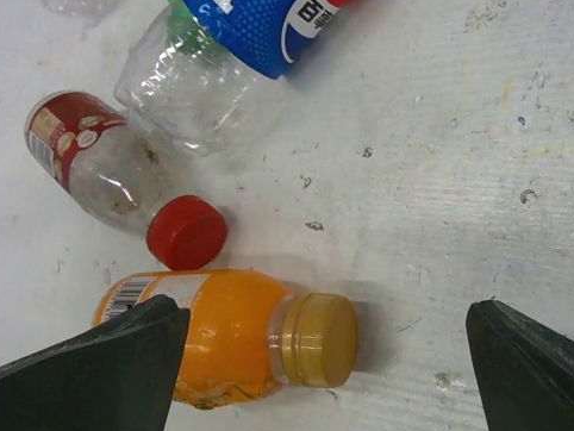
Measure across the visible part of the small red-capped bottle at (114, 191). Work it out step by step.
Actual size ≈ 5.2 cm
Edges: (92, 215), (154, 151)
Size in the image = √((154 − 92)² + (215 − 151)²) = 89 px
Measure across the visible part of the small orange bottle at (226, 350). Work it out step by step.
Actual size ≈ 5.9 cm
Edges: (222, 269), (229, 402)
Size in the image = √((229 − 222)² + (402 − 269)²) = 133 px
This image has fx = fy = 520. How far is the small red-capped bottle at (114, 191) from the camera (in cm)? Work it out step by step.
Distance = focal length × actual size / size in the image = 520 × 5.2 / 89 = 30.4 cm
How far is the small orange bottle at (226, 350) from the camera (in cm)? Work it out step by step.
Distance = focal length × actual size / size in the image = 520 × 5.9 / 133 = 23.1 cm
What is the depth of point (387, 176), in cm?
23.8
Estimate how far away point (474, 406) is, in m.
0.208
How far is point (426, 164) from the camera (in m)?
0.228
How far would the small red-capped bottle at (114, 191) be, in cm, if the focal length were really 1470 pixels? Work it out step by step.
Distance = focal length × actual size / size in the image = 1470 × 5.2 / 89 = 85.9 cm
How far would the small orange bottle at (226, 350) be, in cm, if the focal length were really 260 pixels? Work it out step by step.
Distance = focal length × actual size / size in the image = 260 × 5.9 / 133 = 11.5 cm
